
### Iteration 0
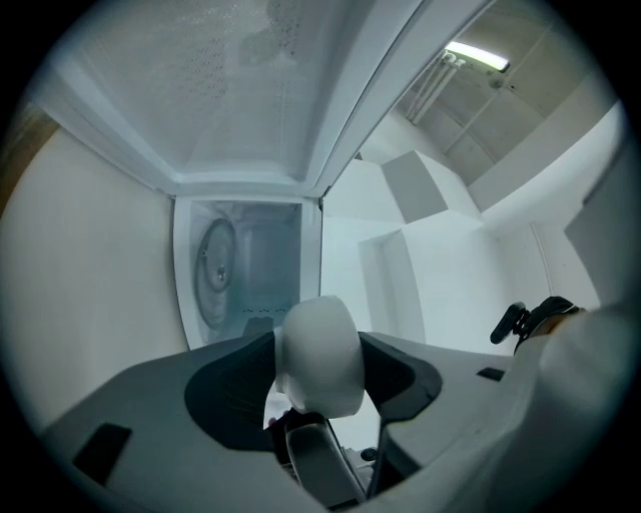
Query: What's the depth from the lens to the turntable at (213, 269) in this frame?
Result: I'd estimate 273 millimeters.
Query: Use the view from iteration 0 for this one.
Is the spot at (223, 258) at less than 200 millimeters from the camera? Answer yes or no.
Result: No

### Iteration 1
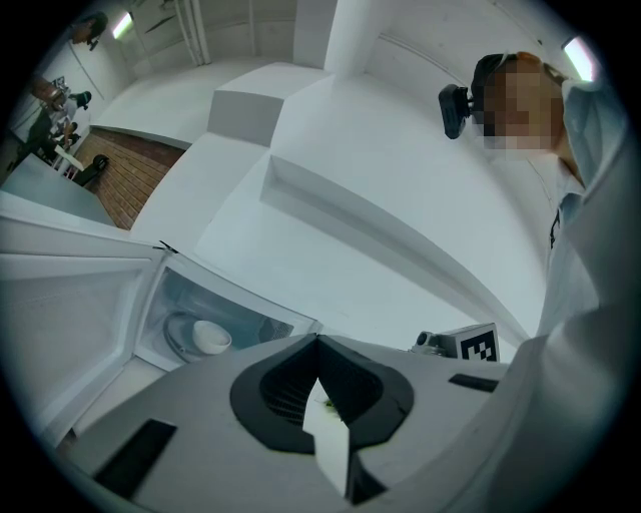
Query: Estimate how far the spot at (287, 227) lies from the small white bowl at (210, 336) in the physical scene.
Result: 503 millimeters or so.
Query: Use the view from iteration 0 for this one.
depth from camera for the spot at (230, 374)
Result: The camera is 52 millimeters from the spot at (230, 374).
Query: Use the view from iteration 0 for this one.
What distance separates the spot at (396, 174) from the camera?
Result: About 662 millimeters from the camera.
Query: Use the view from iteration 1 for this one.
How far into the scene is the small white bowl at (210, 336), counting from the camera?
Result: I'd estimate 242 millimeters.
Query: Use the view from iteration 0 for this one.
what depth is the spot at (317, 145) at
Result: It's about 108 millimeters away.
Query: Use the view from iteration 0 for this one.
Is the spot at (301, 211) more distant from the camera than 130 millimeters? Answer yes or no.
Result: Yes
